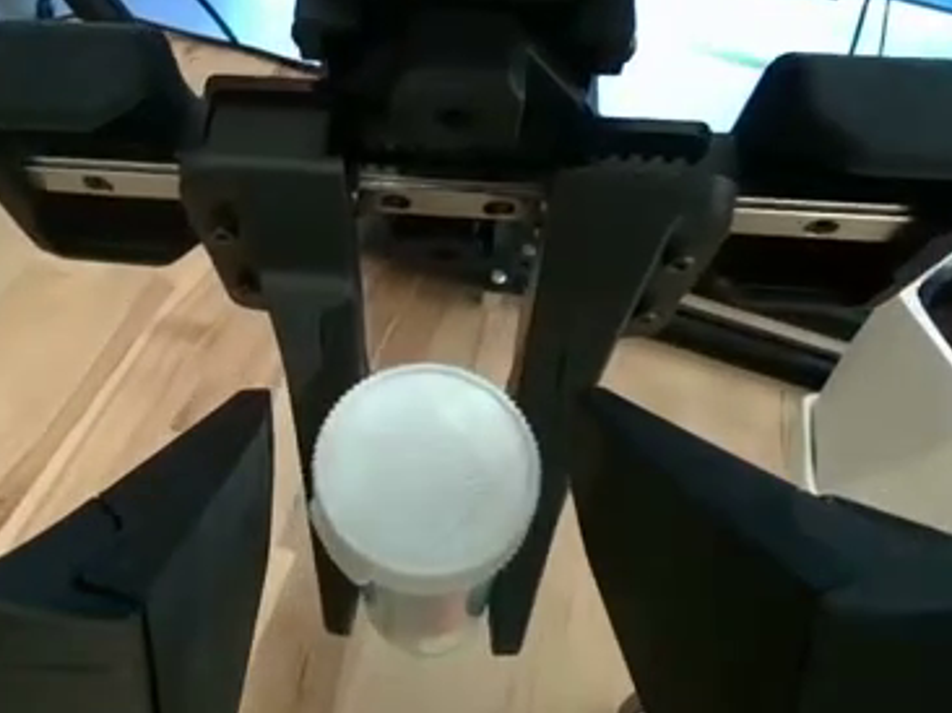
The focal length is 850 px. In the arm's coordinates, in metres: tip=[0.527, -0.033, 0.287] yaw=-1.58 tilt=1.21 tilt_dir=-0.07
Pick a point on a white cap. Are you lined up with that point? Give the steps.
White cap: at (427, 454)
Where the gripper would land, going straight down: (437, 419)
Offset right in the image ~ -0.004 m
Offset up in the image ~ -0.011 m
Image right, in the arm's axes = (cos(yaw), sin(yaw)) = (cos(-1.58), sin(-1.58)) = (-0.009, -1.000)
Image up, in the arm's axes = (-sin(yaw), cos(yaw)) = (1.000, -0.009)
Move = offset right * image right + offset up * image up = -0.004 * (-0.009, -1.000) + (-0.011) * (1.000, -0.009) = (-0.011, 0.004) m
New position = tip + move = (0.527, -0.033) + (-0.011, 0.004) = (0.516, -0.029) m
Distance to move = sqrt((-0.011)**2 + 0.004**2) = 0.012 m
Lined up (within 0.02 m)? 0.012 < 0.02, so yes
